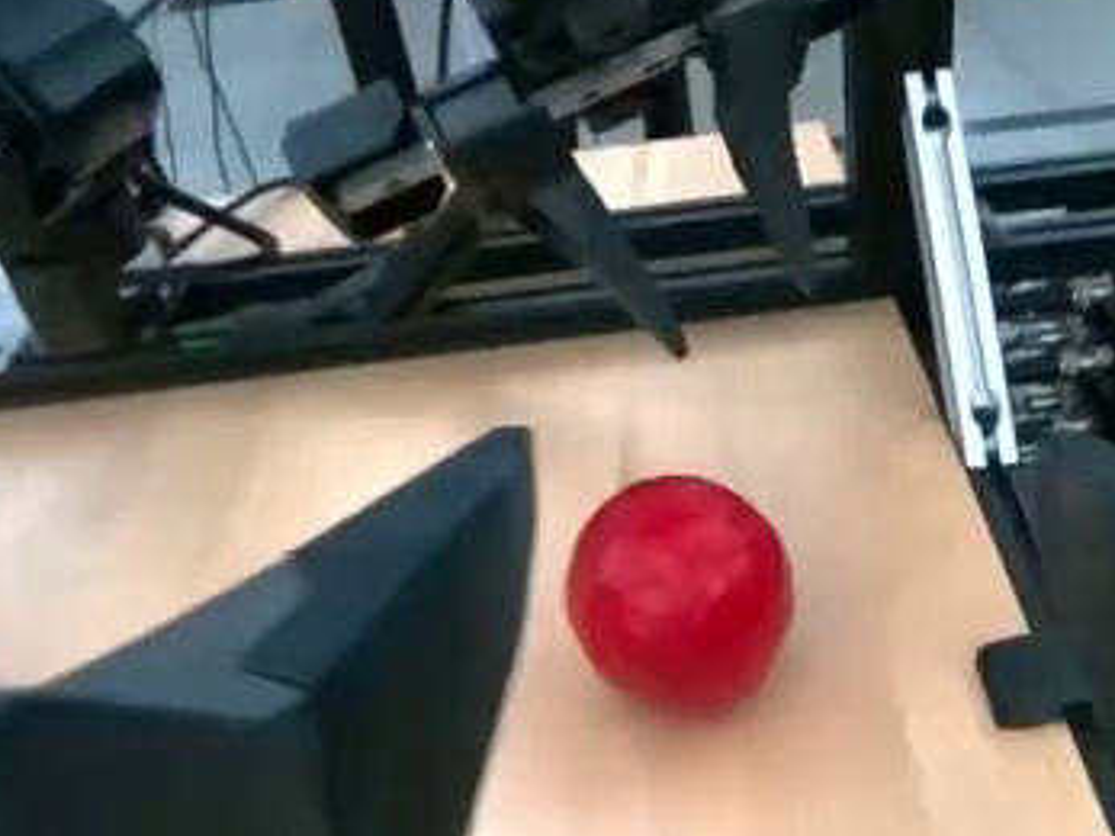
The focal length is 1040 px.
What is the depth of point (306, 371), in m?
0.460
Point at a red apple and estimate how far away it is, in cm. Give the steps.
Position in the image: (676, 570)
Edges: (636, 698), (721, 486)
Apparent size = √((721 - 636)² + (698 - 486)²) = 228 px
Physical size ≈ 6.3 cm
Depth = focal length × physical size / apparent size = 1040 × 6.3 / 228 = 28.7 cm
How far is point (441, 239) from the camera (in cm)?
43.1
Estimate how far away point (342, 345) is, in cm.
45.3
